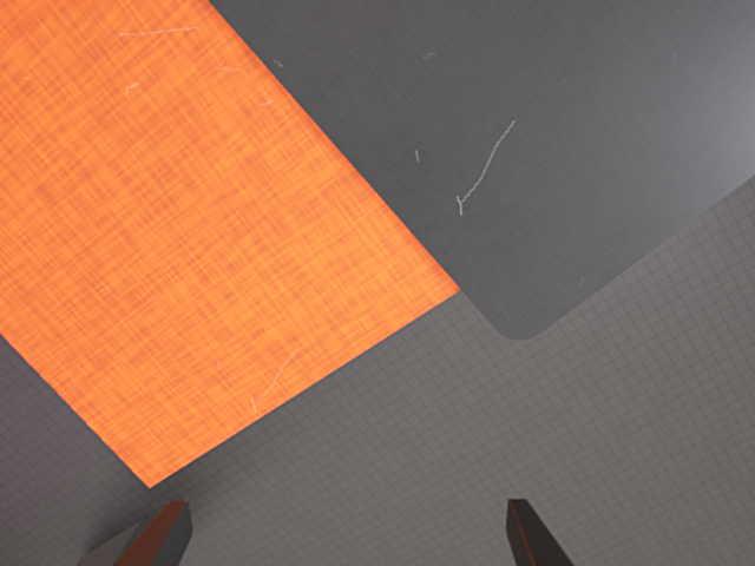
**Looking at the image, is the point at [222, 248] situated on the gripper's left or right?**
Left

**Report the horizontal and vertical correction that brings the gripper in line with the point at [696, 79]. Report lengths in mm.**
151 millimetres right, then 134 millimetres up

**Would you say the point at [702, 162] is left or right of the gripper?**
Right

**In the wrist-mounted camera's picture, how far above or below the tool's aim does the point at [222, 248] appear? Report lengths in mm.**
55 millimetres up

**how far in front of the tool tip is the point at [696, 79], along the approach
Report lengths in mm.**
Around 116 millimetres

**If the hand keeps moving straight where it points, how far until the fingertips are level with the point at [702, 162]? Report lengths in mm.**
Around 116 millimetres

